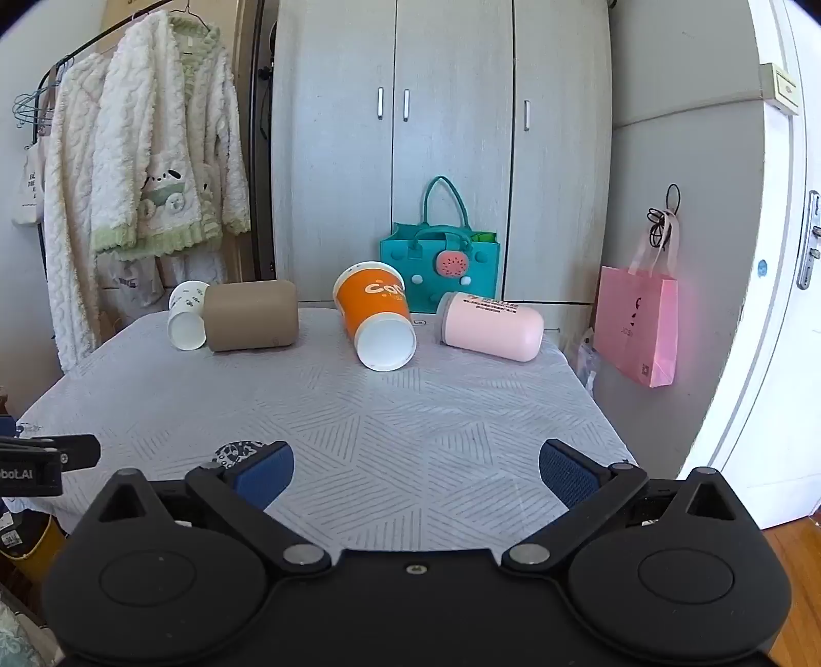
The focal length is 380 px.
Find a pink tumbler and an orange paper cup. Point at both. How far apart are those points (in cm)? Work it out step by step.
Pink tumbler: at (494, 327), depth ≈ 39.2 cm
Orange paper cup: at (369, 293), depth ≈ 39.2 cm
Offset across the image ≈ 13.5 cm
Depth offset = 39.2 - 39.2 = 0.0 cm
Straight-line distance = √(offset across the image² + depth offset²) = √(13.5² + 0.0²) = 13.5 cm
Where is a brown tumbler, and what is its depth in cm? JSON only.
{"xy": [243, 316], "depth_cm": 37.0}
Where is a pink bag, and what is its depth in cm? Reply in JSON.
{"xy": [637, 313], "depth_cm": 83.9}
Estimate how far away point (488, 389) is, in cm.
35.3
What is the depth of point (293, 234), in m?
1.027
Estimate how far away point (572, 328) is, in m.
1.240
